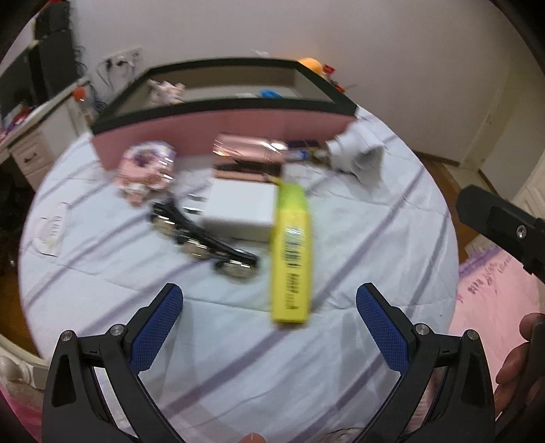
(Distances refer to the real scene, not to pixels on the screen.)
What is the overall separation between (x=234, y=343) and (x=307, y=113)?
20.0cm

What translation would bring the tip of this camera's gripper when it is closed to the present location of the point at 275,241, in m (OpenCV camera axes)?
(0.005, -0.024, 0.004)

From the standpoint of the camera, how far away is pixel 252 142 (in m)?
0.148

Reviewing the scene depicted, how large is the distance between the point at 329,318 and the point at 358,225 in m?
0.081

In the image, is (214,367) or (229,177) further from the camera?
(229,177)

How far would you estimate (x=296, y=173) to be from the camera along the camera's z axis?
19.2cm

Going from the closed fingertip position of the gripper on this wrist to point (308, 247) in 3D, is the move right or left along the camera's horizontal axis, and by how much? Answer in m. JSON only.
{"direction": "right", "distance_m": 0.026}

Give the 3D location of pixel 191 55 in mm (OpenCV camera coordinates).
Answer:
(-407, -899, 790)

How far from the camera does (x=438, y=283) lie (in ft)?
0.433

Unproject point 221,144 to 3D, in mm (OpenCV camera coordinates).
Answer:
(-34, -60, 146)

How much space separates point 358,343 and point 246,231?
0.336 ft

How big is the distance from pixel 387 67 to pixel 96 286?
1.685 m

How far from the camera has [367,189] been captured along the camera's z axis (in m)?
0.189

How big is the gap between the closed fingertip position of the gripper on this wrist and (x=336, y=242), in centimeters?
5.8

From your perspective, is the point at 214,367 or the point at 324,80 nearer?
the point at 214,367

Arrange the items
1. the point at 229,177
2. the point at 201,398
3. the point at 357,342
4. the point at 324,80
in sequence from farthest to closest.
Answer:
the point at 324,80 > the point at 229,177 > the point at 357,342 > the point at 201,398

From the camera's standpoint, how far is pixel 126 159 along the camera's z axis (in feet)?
0.493

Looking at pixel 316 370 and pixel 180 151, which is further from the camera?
pixel 180 151

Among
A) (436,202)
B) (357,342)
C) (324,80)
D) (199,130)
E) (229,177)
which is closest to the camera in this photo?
(357,342)

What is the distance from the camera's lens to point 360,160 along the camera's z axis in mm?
189

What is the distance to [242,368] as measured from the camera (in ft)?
0.308

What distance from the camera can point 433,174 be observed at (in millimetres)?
1600

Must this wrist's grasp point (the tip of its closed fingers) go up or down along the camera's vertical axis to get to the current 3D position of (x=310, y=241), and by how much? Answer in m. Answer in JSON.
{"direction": "up", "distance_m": 0.024}

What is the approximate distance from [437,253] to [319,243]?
0.127m

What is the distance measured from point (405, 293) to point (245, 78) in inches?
15.91

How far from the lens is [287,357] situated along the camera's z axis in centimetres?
10.0

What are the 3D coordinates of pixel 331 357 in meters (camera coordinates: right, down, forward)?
(0.037, 0.077, 0.100)
